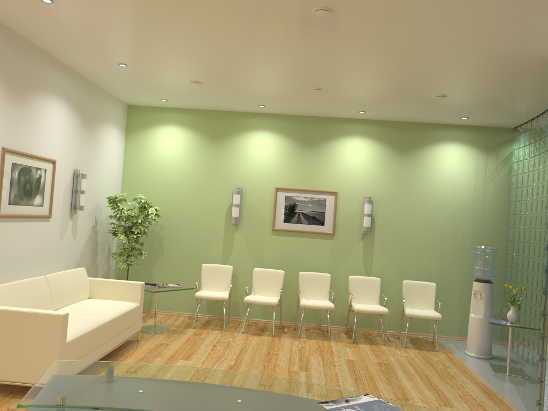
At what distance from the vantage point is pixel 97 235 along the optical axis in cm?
700

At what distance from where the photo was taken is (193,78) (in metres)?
5.95

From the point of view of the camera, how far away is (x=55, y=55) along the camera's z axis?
5.45 metres

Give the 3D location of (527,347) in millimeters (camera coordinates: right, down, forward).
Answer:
(3384, 1891, 6339)

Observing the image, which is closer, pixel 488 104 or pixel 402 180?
pixel 488 104

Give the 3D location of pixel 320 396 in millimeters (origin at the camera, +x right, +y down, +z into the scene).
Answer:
(147, 600, 1492)

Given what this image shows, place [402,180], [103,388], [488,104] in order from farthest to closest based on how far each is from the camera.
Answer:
[402,180], [488,104], [103,388]

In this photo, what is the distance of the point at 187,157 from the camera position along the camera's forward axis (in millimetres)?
7702

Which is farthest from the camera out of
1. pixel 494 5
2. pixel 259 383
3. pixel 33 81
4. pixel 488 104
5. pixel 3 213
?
pixel 488 104

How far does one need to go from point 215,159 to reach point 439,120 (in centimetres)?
353

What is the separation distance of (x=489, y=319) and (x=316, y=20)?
4.29 metres

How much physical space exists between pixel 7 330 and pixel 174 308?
3731mm

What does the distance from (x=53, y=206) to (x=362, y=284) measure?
4475mm

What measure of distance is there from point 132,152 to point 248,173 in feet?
6.38

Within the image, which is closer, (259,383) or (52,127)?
(259,383)

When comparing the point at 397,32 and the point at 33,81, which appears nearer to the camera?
the point at 397,32

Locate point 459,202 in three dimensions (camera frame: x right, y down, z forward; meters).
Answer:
(2.90, -0.05, 7.40)

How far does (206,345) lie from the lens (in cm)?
604

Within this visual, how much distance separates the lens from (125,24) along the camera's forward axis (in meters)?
4.36

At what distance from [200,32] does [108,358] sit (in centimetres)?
359

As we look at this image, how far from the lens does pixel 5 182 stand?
15.6 ft

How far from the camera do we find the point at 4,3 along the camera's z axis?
408 cm

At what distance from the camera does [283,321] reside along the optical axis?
7.52m
